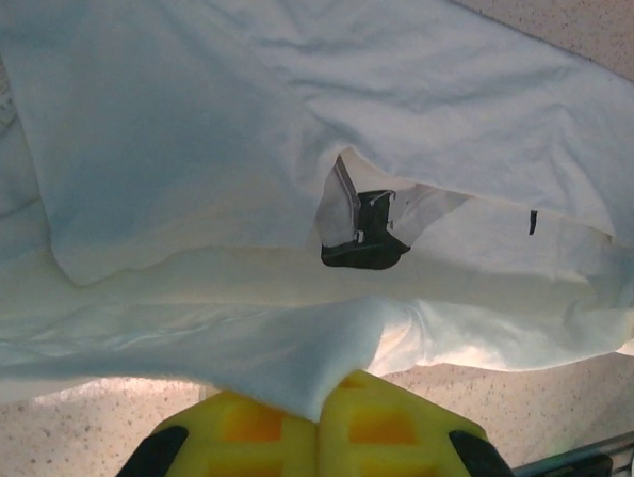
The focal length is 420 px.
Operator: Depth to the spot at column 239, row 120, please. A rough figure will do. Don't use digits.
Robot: Twenty-six centimetres.
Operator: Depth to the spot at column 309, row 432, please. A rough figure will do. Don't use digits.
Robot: Six centimetres.
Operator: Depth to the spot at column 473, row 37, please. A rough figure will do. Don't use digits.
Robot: Thirty-four centimetres.
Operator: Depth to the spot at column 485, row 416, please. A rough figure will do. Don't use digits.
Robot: Forty-one centimetres.
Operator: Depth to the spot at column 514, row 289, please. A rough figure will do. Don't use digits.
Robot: Forty centimetres.
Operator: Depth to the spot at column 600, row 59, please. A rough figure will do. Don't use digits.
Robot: Forty-one centimetres.
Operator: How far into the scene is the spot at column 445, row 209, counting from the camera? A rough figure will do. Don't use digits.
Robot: Thirty-five centimetres.
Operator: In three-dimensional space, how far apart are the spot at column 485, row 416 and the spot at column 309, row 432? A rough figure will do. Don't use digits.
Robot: Forty-one centimetres.
